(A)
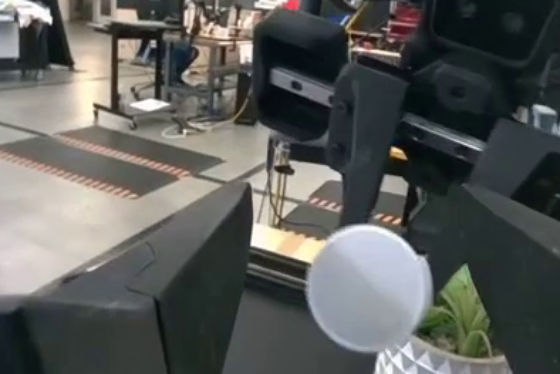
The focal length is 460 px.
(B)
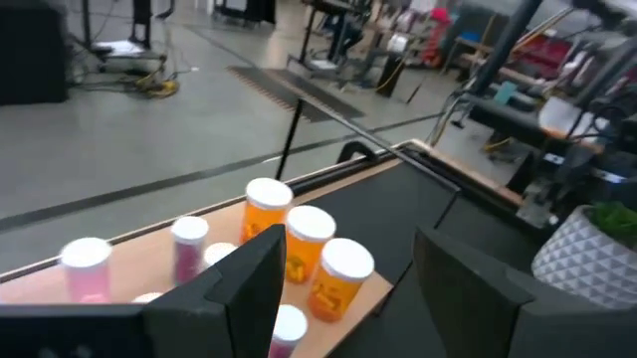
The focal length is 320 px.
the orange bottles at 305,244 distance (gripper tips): 0.18 m.
